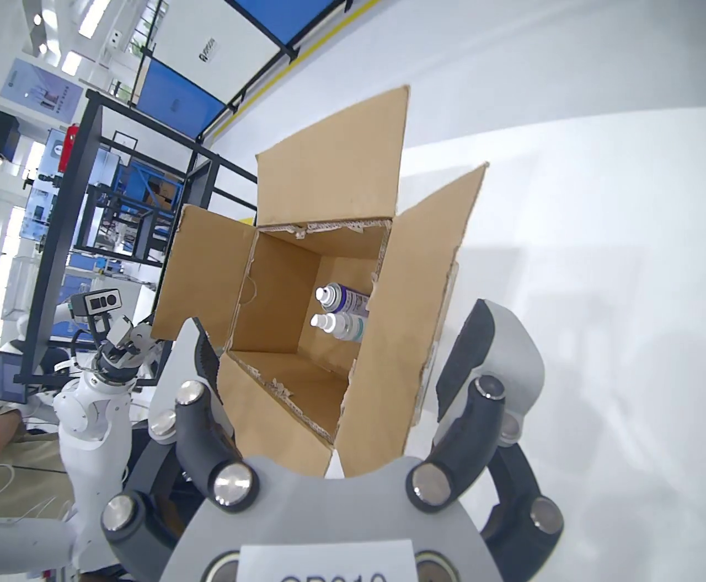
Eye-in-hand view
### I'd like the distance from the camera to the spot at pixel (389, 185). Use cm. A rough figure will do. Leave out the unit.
26

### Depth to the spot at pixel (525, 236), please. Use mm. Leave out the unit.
309

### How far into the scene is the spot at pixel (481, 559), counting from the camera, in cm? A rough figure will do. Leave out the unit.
5

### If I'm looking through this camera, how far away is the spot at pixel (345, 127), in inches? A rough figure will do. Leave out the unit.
12

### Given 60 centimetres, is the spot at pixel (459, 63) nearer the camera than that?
no

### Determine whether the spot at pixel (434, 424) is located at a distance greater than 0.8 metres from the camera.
no

